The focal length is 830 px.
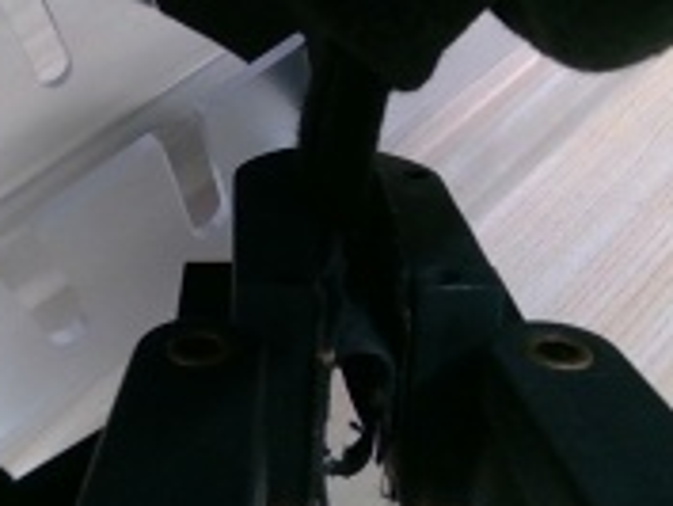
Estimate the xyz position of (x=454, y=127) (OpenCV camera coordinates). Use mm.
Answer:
(35, -38, 249)

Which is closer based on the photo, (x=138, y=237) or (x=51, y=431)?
(x=138, y=237)

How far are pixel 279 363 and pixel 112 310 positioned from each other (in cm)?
11.0

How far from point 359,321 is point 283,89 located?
0.09 metres

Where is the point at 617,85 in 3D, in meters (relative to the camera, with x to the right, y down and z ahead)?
(0.085, -0.051, 0.257)

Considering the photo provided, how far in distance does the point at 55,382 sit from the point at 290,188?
0.370ft

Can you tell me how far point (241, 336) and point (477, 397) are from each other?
0.076 feet

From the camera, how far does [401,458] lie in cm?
8.4

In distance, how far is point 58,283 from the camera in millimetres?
161

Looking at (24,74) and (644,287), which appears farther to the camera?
(644,287)

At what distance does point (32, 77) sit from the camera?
7.93 inches

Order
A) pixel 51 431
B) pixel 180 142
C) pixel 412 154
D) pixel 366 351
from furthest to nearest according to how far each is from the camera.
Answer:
pixel 412 154
pixel 51 431
pixel 180 142
pixel 366 351

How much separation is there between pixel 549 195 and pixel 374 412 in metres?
0.16

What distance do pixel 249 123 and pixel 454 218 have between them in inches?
3.50

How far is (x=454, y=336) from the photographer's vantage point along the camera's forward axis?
8.1 centimetres

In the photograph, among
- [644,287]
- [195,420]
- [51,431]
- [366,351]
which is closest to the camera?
[195,420]

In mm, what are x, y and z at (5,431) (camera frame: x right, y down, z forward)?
(-76, 41, 187)

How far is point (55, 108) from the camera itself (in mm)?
214

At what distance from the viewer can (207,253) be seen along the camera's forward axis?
193 mm

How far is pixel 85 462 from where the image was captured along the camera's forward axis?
0.07 meters

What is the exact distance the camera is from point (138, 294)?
0.19 metres

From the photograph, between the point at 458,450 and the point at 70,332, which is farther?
the point at 70,332

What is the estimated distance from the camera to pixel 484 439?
0.270 ft
